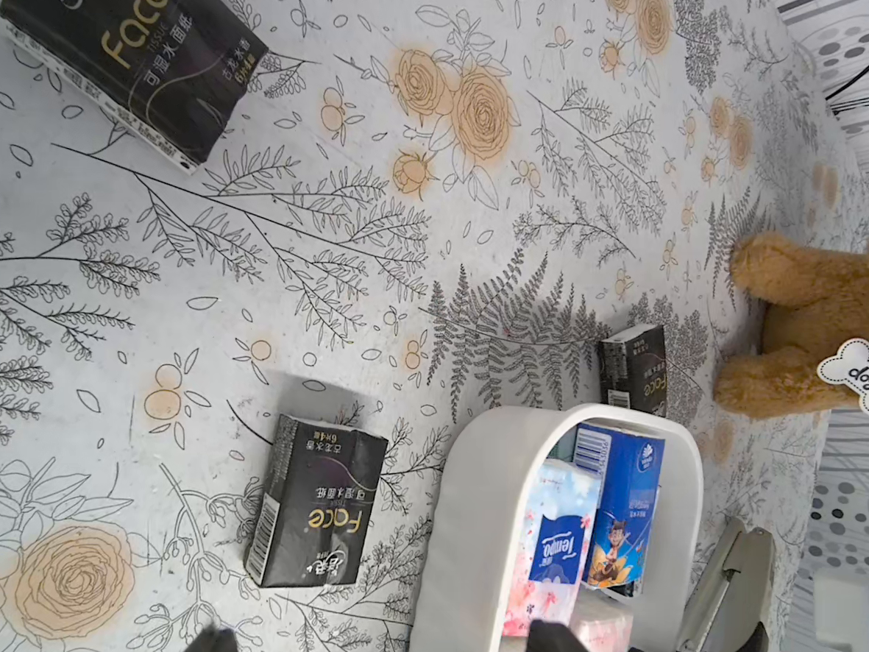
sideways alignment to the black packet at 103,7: Left by 0.079 metres
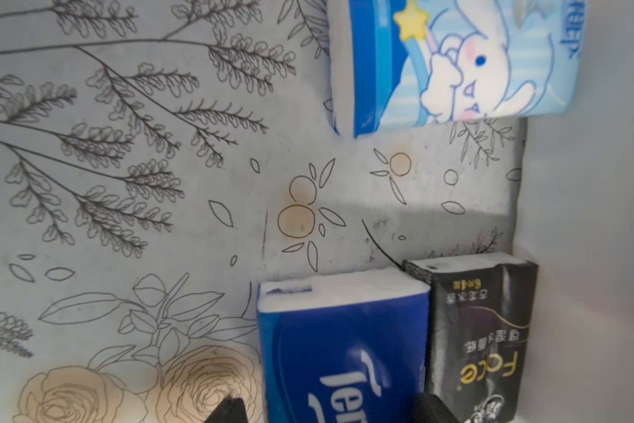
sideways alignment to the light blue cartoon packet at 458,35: Right by 0.034 metres
